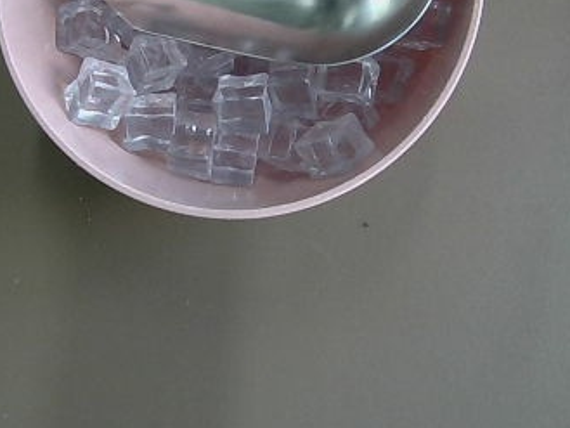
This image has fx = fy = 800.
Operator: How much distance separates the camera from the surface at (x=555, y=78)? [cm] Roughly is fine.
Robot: 40
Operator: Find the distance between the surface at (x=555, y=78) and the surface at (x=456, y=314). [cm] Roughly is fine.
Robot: 13
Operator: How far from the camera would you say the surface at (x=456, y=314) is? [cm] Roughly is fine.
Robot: 40
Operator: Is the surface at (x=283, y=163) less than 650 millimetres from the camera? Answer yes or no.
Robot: Yes.
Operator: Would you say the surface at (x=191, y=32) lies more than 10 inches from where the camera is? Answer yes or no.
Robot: Yes.
